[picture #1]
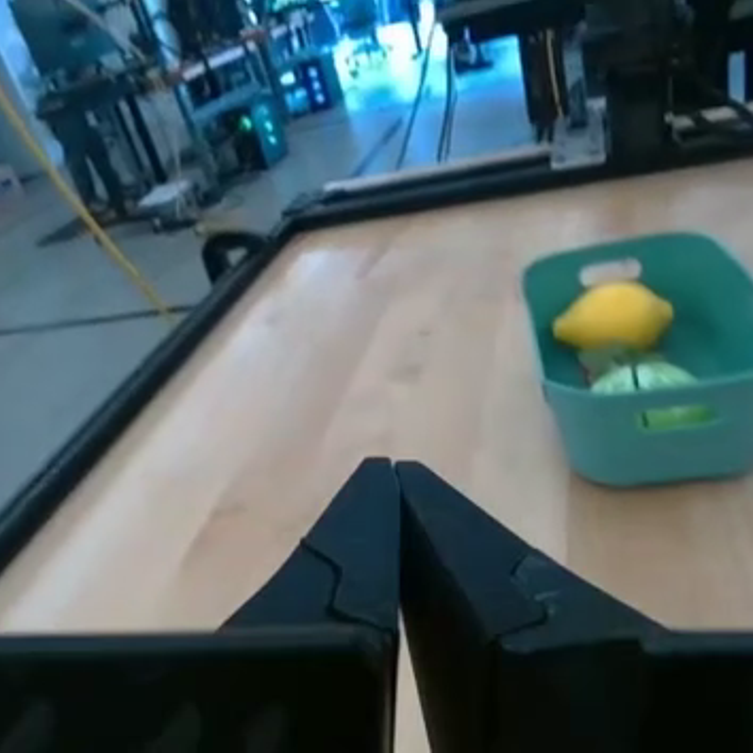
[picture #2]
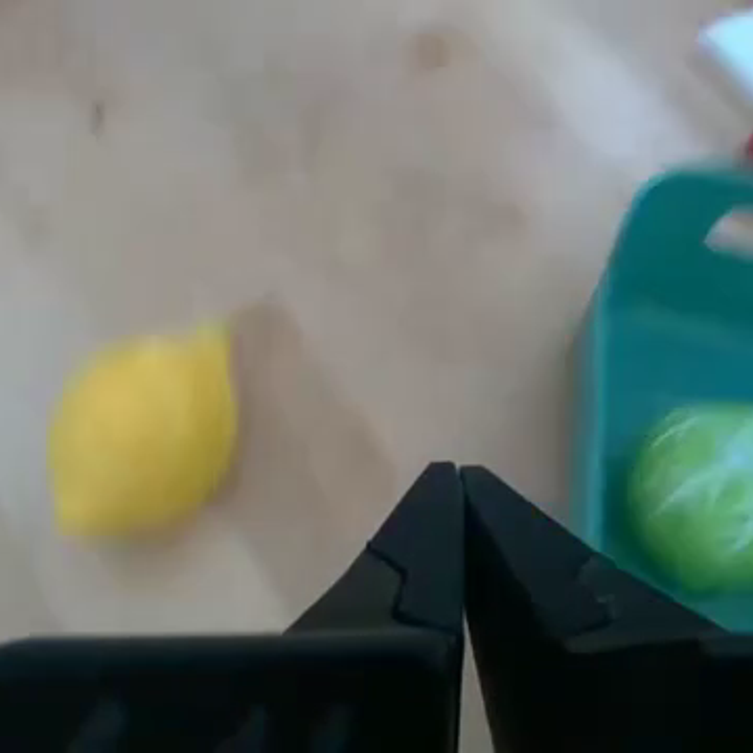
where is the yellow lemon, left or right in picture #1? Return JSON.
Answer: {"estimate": "right"}
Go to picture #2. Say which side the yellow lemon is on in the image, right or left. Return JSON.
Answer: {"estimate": "left"}
